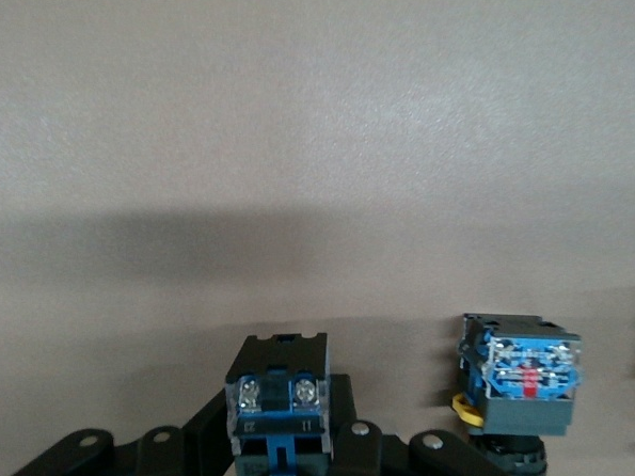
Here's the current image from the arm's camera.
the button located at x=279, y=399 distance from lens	11.1 centimetres.
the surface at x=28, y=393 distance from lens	17.6 centimetres.
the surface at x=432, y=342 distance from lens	17.3 centimetres.
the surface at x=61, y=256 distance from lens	16.9 centimetres.
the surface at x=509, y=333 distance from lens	14.8 centimetres.
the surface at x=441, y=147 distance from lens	16.3 centimetres.
